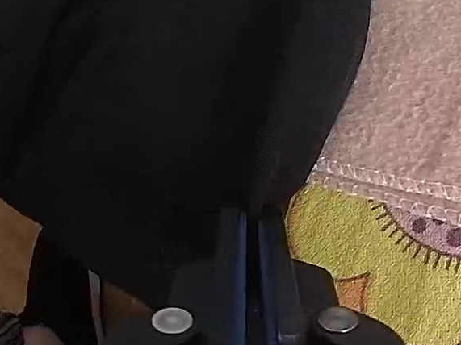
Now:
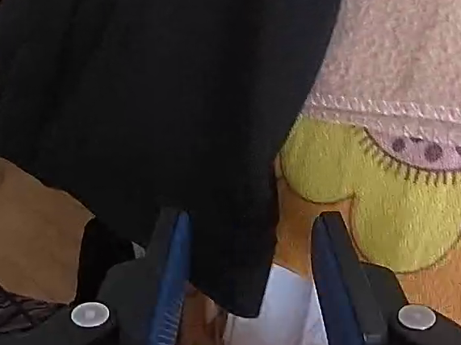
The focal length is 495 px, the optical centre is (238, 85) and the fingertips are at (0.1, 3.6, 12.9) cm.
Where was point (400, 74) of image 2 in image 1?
[427, 150]
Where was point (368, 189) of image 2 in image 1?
[384, 269]
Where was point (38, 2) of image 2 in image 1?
[22, 7]
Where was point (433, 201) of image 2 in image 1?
[452, 288]
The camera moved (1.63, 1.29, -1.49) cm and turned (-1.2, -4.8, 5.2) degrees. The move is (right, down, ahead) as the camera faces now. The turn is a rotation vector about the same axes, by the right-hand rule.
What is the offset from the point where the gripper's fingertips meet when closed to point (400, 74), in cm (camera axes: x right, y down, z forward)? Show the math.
Same point in image 1: (427, 150)
Lens distortion: large, but it mostly cancels out here
Without the rotation = (427, 150) rotated by (1.2, 4.8, -5.2) degrees = (481, 122)
Disparity in x = 481 − 400 = 81 px
Pixels from centre = 481 − 238 = 243 px
Depth = (focal length × move right − pixels from centre × move ahead) / disparity = (495 × 1.63 − 243 × (-1.49)) / 81 = (806.85 − (-362.07)) / 81 = 1168.92 / 81 = 14.4 cm
Right of the camera ≈ 4.9 cm
Down from the camera ≈ -0.3 cm
Offset = (right, down, depth) − fingertips = (4.9, -0.3, 14.4) − (0.1, 3.6, 12.9) = (4.8, -3.9, 1.5) cm
Between the fingers? no
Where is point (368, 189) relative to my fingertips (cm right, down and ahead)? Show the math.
Same point in image 1: (384, 269)
Lens distortion: too large to triangulate
Estimated depth ≈ 13.1 cm
Right of the camera ≈ 3.6 cm
Down from the camera ≈ 2.9 cm
Offset = (right, down, depth) − fingertips = (3.6, 2.9, 13.1) − (0.1, 3.6, 12.9) = (3.5, -0.7, 0.2) cm
Between the fingers? maybe
